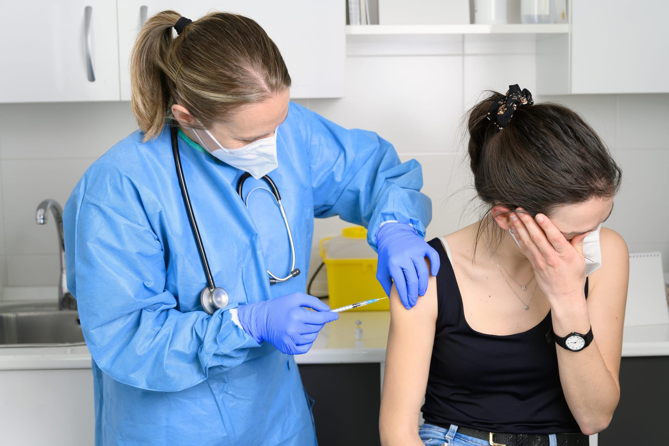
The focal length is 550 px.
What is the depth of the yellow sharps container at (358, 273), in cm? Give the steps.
Edges: (346, 227), (362, 310)
Actual size: about 28.1 cm
Size in pixels = sqrt((362 - 346)^2 + (310 - 227)^2) = 85 px
Depth = focal length * actual size / size in pixels = 550 * 28.1 / 85 = 181.8 cm
